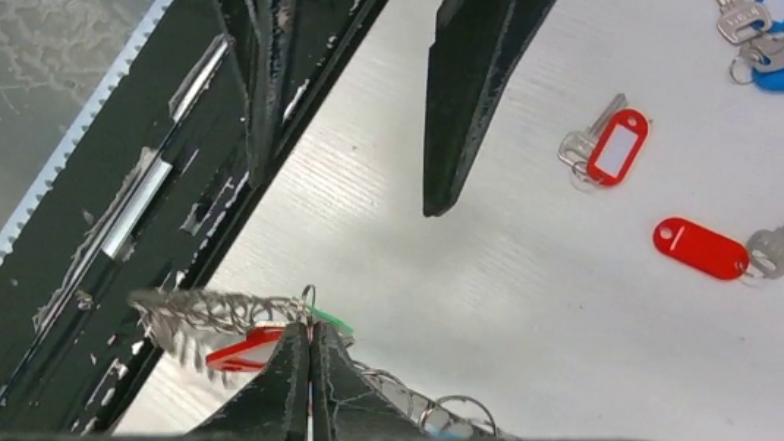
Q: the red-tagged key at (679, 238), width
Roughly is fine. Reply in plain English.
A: The red-tagged key at (679, 238) measures 2 centimeters across.
